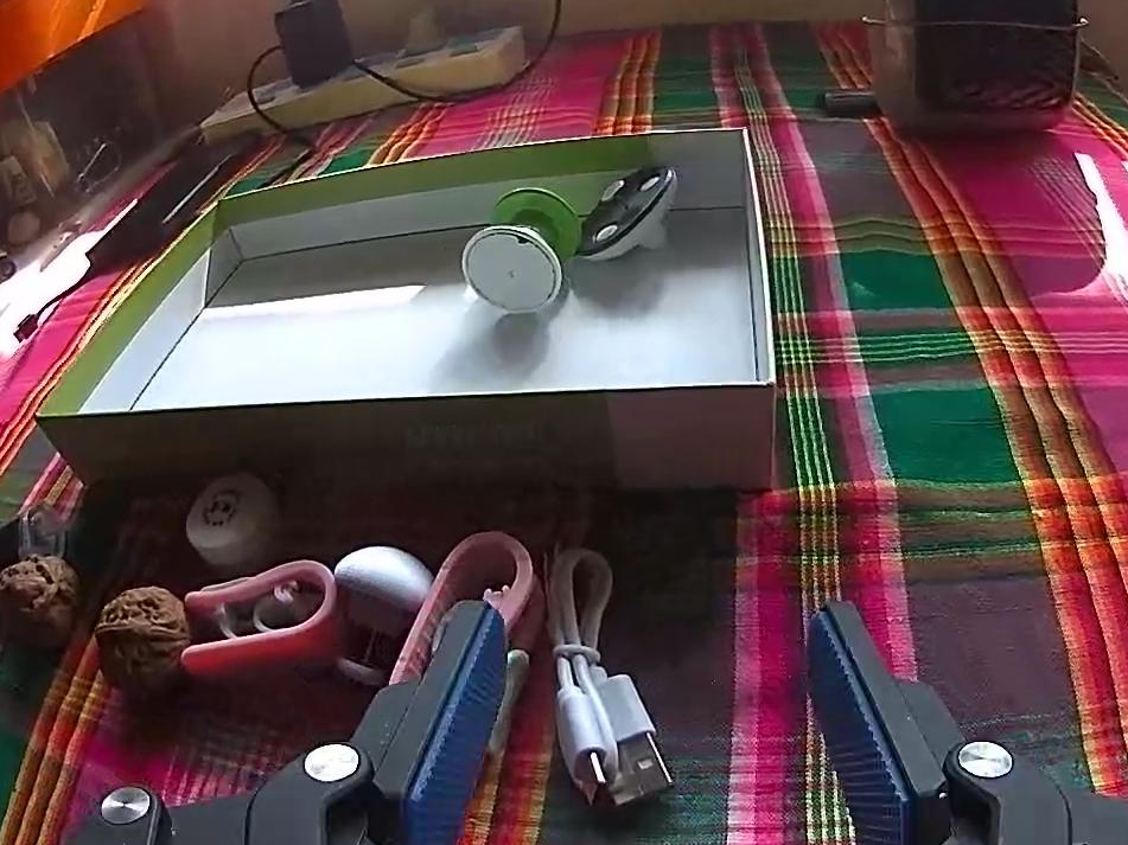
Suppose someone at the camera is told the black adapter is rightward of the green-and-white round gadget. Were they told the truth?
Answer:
no
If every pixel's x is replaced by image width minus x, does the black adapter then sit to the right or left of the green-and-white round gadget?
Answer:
right
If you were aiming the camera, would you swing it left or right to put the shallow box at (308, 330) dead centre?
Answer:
left
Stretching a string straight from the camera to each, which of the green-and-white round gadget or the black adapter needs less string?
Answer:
the green-and-white round gadget
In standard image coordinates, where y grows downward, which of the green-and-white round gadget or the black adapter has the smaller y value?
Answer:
the black adapter
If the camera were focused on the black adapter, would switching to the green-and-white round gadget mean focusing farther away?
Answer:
no
